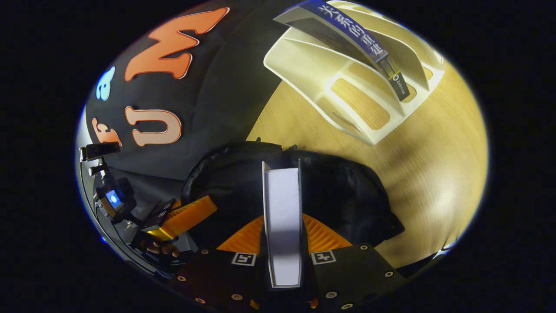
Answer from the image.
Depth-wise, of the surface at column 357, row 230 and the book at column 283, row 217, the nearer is the book at column 283, row 217.
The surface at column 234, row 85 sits 45.6 cm from the camera.
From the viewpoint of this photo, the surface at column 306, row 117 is 37.9 cm away.
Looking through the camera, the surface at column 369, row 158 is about 21.4 cm away.
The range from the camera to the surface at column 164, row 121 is 43.9 cm.
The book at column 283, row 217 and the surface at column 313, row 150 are 26.0 cm apart.
